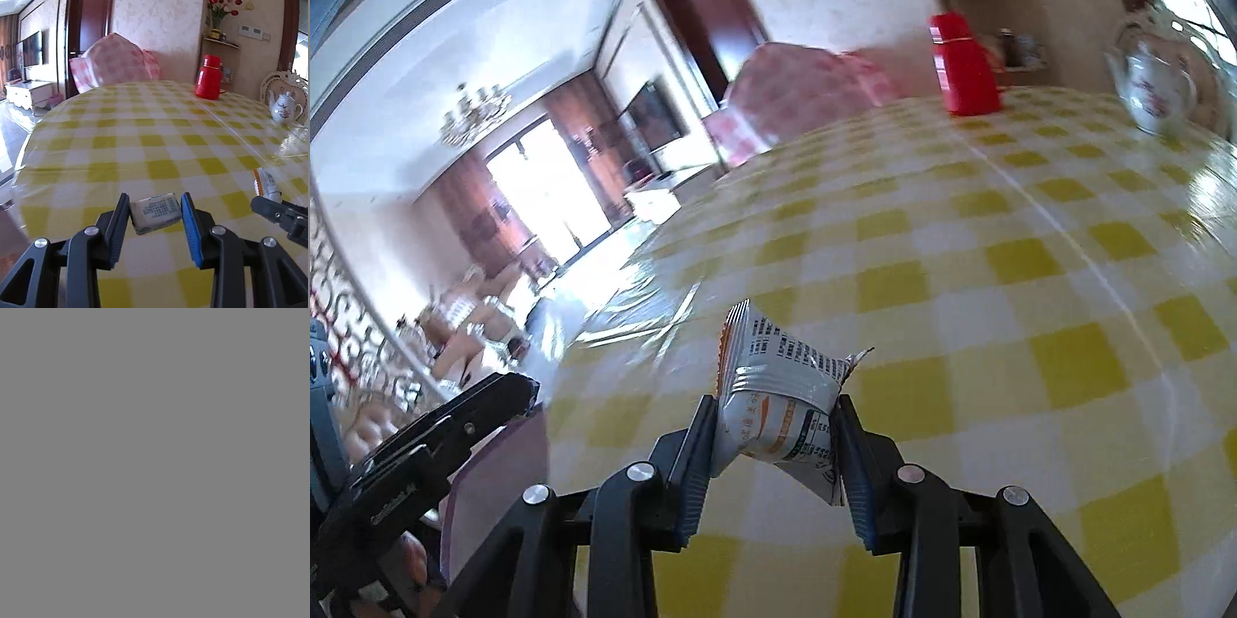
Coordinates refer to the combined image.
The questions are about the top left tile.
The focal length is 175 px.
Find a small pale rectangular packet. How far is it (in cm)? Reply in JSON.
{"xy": [156, 213], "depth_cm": 11.4}
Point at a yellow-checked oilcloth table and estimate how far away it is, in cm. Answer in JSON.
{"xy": [157, 145], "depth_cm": 41.6}
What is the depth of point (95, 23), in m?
1.673
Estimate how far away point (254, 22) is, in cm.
108.7
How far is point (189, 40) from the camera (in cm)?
123.4
